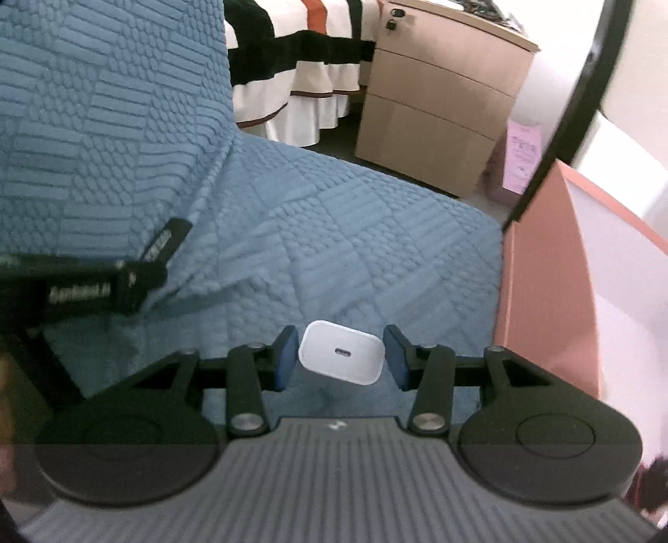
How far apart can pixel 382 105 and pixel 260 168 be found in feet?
2.117

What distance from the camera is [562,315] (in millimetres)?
150

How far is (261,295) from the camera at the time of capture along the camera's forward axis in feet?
0.818

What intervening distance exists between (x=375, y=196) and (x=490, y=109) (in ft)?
2.076

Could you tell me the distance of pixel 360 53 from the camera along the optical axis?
733mm

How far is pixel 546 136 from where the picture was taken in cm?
100.8

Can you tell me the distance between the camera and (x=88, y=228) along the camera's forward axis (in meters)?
0.228

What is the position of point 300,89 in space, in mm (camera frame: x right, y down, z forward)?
(-86, -379, 597)

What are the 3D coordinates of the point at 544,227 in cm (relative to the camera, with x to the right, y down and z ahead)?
(17.5, -3.0, 22.3)

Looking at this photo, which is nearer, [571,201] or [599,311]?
[571,201]

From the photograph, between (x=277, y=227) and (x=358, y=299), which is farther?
(x=277, y=227)

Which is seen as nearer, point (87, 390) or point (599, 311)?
point (87, 390)

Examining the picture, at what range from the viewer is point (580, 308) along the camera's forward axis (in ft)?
0.436

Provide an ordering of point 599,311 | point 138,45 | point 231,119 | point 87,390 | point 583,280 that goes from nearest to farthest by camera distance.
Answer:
point 583,280, point 87,390, point 138,45, point 599,311, point 231,119

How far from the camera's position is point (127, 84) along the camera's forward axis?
0.696 feet

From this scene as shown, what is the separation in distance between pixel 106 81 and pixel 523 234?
0.432 m

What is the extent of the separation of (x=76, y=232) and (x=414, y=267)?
32.9cm

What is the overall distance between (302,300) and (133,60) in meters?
0.290

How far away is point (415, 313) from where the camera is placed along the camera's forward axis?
0.822ft

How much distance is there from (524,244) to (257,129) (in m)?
0.463

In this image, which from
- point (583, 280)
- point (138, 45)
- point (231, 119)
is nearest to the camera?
point (583, 280)

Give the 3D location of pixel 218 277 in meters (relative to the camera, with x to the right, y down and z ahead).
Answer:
(-0.105, 0.012, 0.254)

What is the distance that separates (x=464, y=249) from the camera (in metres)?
0.300
